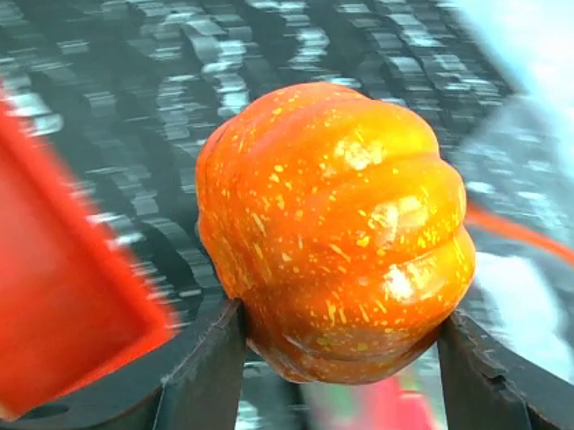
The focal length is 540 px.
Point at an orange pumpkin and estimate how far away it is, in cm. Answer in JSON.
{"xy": [332, 201], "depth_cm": 11.2}
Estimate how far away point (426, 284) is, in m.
0.117
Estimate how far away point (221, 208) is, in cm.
13.0
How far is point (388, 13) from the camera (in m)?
0.720
